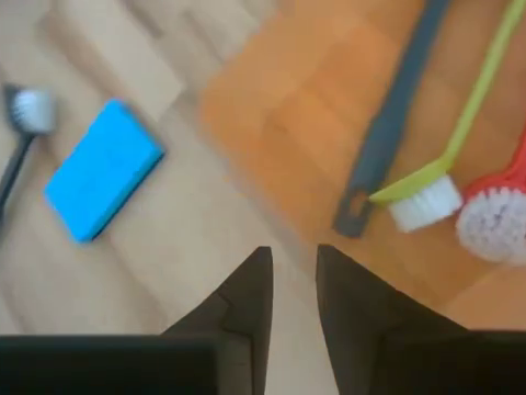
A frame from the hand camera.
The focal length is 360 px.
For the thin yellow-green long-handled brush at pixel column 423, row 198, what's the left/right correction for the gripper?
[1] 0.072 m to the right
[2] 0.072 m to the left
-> 1
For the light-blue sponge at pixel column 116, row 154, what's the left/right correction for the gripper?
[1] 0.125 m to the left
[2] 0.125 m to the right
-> 1
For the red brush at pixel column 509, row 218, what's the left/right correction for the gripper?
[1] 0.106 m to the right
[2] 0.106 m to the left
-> 1
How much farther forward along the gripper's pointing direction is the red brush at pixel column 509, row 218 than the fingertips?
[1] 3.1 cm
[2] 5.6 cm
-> 2
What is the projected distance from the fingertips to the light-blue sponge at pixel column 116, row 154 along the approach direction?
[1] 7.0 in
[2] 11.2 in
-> 1
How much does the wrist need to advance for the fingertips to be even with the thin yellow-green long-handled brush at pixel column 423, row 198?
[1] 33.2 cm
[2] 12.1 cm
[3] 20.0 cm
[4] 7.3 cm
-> 4
